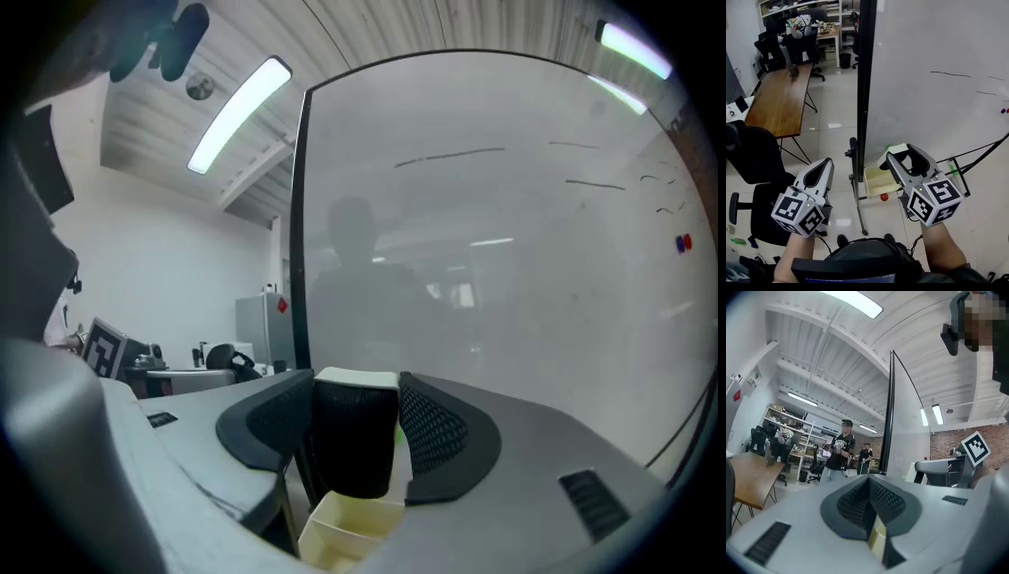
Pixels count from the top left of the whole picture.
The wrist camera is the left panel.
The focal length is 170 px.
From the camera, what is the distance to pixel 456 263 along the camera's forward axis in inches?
5.20

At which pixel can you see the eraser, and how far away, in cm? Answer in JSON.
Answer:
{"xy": [355, 443], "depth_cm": 7.9}

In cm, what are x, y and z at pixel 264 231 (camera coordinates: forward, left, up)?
(270.5, 169.2, 95.2)

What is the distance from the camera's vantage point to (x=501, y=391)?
0.104 metres

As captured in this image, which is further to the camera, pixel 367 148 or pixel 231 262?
pixel 231 262

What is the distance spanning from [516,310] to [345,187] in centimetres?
21.0

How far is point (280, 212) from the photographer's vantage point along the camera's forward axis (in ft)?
9.045

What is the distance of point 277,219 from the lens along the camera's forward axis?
2821 mm

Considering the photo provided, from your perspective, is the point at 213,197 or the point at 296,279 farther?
the point at 213,197

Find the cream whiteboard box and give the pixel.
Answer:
(339,537)

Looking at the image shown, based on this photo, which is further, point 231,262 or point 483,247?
point 231,262

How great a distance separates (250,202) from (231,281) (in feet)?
4.348

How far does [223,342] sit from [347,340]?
2.494 metres

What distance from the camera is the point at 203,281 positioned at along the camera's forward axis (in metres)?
1.700

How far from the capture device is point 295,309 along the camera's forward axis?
182mm

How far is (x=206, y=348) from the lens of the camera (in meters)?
1.257

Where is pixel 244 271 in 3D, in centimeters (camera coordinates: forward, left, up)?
(227.0, 172.3, 20.1)

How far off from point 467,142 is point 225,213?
3.034 m

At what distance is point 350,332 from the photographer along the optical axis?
0.157 metres
